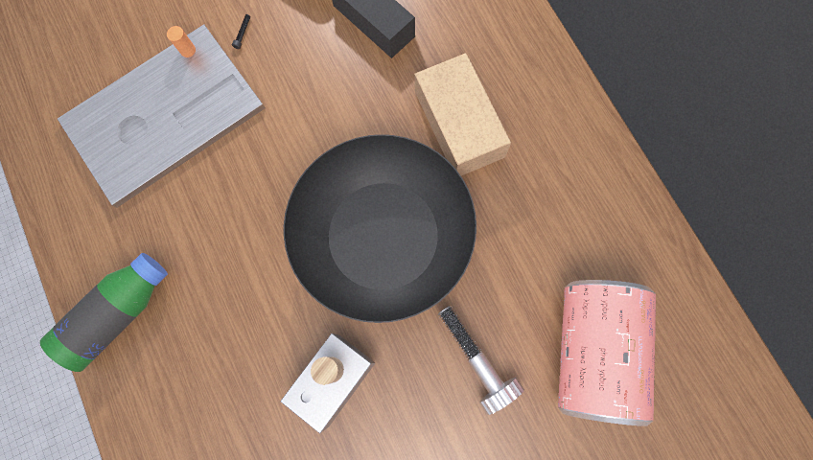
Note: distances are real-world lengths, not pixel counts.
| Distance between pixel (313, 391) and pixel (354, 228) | 15.5 cm |
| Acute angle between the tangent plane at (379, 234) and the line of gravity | 90° |
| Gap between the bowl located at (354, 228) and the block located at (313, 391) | 1.7 cm |
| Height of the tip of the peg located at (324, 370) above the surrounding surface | 3.5 cm |
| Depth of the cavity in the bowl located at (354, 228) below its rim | 4.3 cm |
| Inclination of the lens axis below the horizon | 77° |
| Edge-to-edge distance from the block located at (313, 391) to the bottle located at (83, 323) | 15.6 cm |
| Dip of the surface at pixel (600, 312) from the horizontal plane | 26° |
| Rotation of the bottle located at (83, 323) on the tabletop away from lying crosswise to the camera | 47° |
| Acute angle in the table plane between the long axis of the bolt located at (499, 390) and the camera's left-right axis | 57° |
